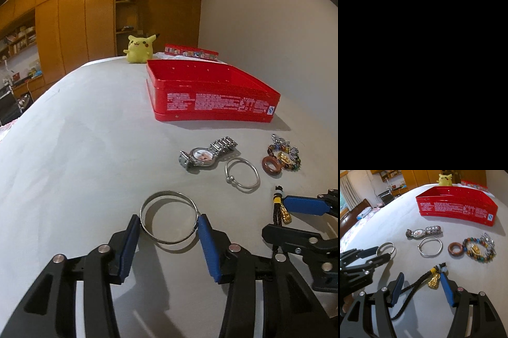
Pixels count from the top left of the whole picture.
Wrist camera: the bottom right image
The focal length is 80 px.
Does the silver watch at (x=424, y=232) lie farther from the camera than the spot at (x=410, y=288)?
yes
How far does the camera sit from the gold charm at (x=434, y=281), in centimetres?
about 11.5 centimetres
Which has the lower depth value, the open red tin box at (x=455, y=206) or the spot at (x=411, y=209)?
the open red tin box at (x=455, y=206)
Check which of the spot at (x=362, y=216) and the spot at (x=402, y=278) is farther from the camera.
the spot at (x=362, y=216)
Ranking the spot at (x=483, y=285) and the spot at (x=430, y=218) by distance from the camera, which comes out farther?
the spot at (x=430, y=218)
